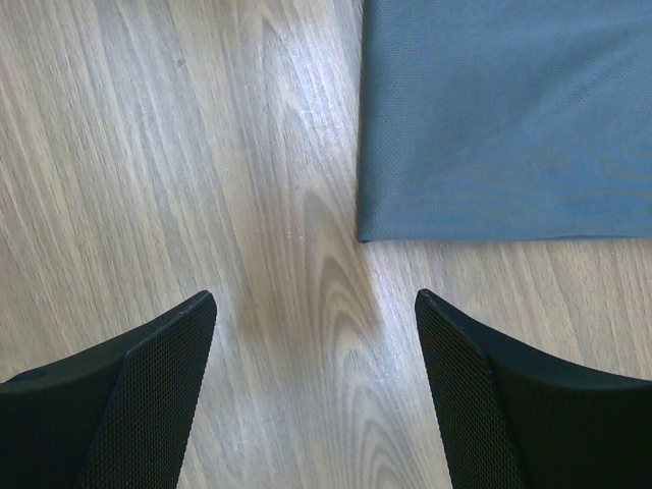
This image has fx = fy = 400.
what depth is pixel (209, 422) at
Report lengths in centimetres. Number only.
21
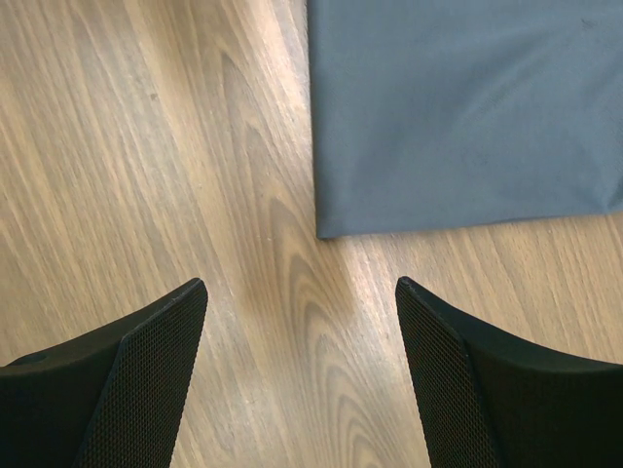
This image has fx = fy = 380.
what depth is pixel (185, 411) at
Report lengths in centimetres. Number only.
23
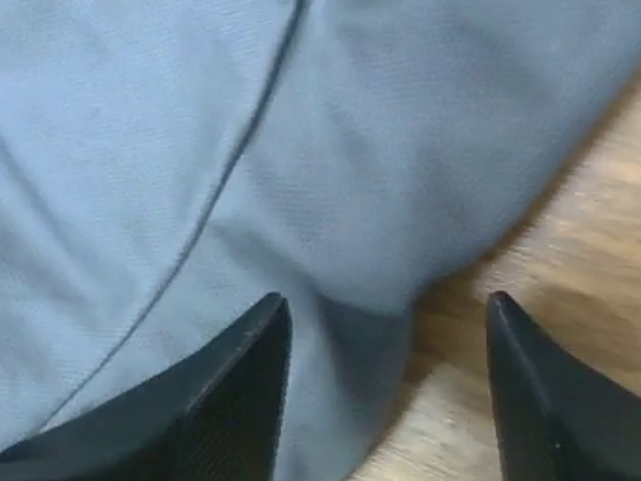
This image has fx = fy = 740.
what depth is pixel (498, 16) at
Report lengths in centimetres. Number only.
15
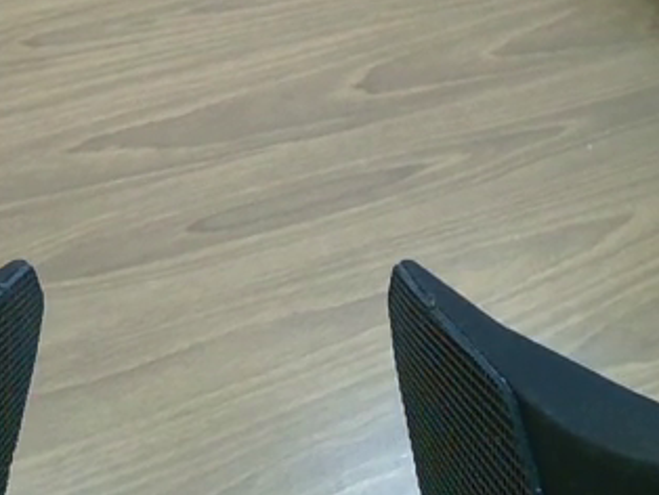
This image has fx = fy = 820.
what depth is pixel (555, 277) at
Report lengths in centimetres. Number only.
49
